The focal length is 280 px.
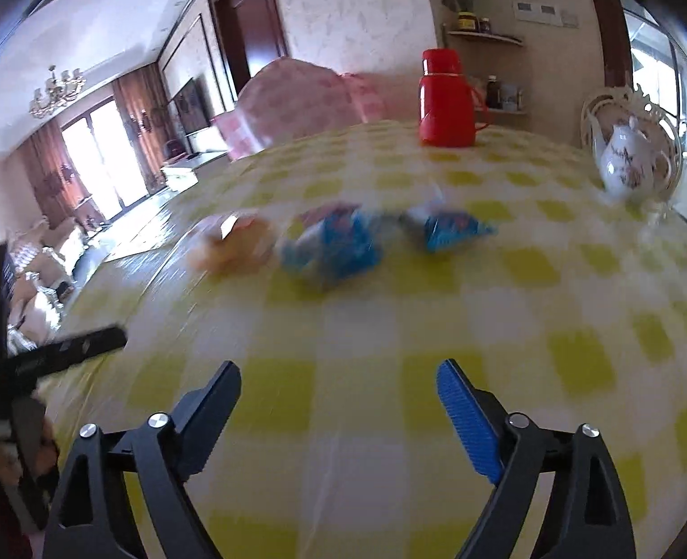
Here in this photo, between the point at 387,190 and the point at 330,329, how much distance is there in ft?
0.82

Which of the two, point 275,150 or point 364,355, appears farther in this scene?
point 275,150

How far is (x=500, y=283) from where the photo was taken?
0.21 metres

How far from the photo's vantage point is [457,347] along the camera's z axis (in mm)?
172

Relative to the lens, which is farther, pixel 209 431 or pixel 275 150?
pixel 275 150

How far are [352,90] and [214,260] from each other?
1258 millimetres

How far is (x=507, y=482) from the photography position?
0.141ft

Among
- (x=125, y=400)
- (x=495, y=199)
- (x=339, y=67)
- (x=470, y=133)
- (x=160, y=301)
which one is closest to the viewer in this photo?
(x=125, y=400)

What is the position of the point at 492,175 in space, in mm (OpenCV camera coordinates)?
(246, -173, 388)

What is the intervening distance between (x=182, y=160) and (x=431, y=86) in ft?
13.11

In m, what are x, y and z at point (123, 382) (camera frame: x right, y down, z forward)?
(-0.201, 0.092, 0.181)

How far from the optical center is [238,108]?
3.151 feet

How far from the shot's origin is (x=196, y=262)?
0.28 metres

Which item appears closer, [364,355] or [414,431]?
[414,431]

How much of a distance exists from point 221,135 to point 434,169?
1049mm

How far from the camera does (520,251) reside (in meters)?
0.24

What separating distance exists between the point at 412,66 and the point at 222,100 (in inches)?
84.90

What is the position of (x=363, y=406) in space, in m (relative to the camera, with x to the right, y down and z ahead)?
(0.012, 0.075, 0.152)

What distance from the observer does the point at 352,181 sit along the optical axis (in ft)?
1.39

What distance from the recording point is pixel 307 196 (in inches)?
15.74

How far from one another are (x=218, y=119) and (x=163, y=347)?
1.17 m

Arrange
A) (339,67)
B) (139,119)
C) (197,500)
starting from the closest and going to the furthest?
(197,500), (339,67), (139,119)

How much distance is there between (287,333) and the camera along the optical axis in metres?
0.20
